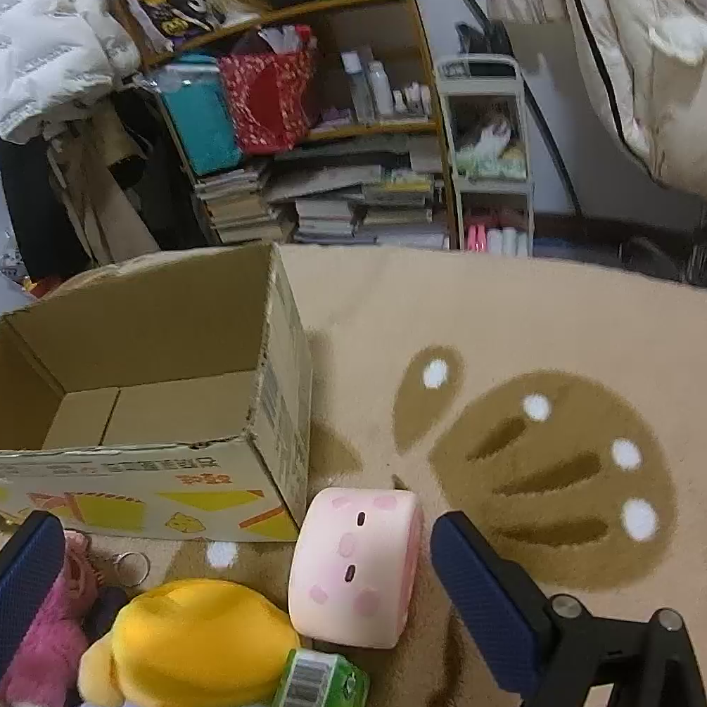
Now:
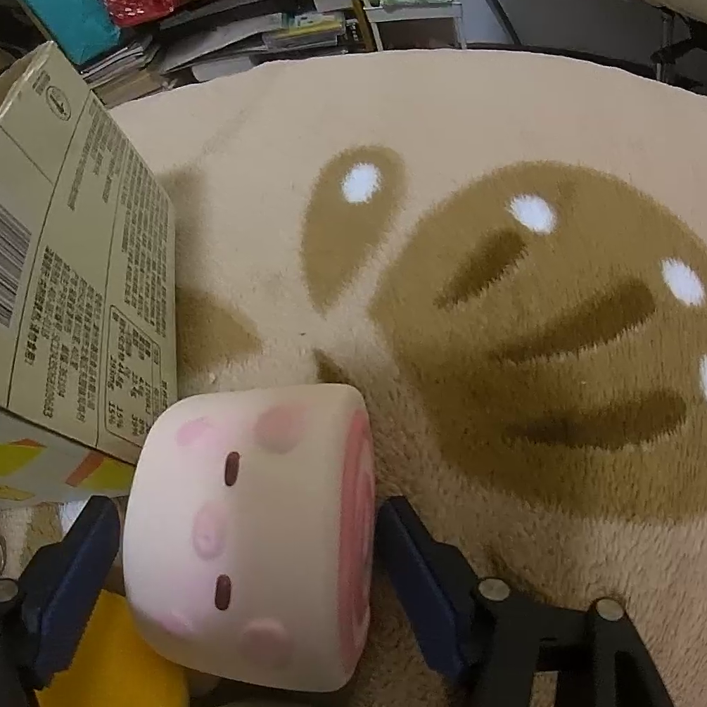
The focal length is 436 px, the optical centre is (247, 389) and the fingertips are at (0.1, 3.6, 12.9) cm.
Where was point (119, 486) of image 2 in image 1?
[269, 534]
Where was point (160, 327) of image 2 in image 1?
[305, 445]
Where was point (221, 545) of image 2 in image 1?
[352, 552]
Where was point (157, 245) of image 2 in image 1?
[306, 391]
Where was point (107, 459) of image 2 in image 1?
[284, 512]
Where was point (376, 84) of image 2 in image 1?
[454, 290]
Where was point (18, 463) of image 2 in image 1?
[229, 505]
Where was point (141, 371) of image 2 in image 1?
[300, 469]
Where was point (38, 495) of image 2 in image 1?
[205, 530]
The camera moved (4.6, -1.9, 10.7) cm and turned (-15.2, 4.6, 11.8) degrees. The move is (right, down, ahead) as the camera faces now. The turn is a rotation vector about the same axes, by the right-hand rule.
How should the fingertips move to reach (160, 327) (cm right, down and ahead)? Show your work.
Same point in image 1: (305, 445)
Lens distortion: small
With the camera's turn undone = (305, 445) rotated by (15.2, -4.6, -11.8) degrees = (268, 320)
Disparity in x = 268 - 160 = 108 px
Pixels from centre = 268 - 247 = 21 px
Depth = (focal length · move right - pixels from centre · move ahead) / disparity = (436 · 4.6 - 21 · 10.7) / 108 = (2005.6 - 224.7) / 108 = 1780.9 / 108 = 16.5 cm
Right of the camera = (x - centre x) · depth / focal length = (160 - 247) · 16.5 / 436 = -3.3 cm
Down from the camera = (y - centre y) · depth / focal length = (327 - 389) · 16.5 / 436 = -2.3 cm
Offset = (right, down, depth) - fingertips = (-3.3, -2.3, 16.5) - (0.1, 3.6, 12.9) = (-3.4, -5.9, 3.6) cm
Would the fingertips close on that exact spot? no
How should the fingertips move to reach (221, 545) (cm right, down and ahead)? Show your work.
Same point in image 1: (352, 552)
Lens distortion: too large to triangulate
Depth ≈ 8.3 cm
Right of the camera = (x - centre x) · depth / focal length = (221 - 247) · 8.3 / 436 = -0.5 cm
Down from the camera = (y - centre y) · depth / focal length = (545 - 389) · 8.3 / 436 = 3.0 cm
Offset = (right, down, depth) - fingertips = (-0.5, 3.0, 8.3) - (0.1, 3.6, 12.9) = (-0.6, -0.6, -4.6) cm
Would the fingertips close on that exact spot? maybe
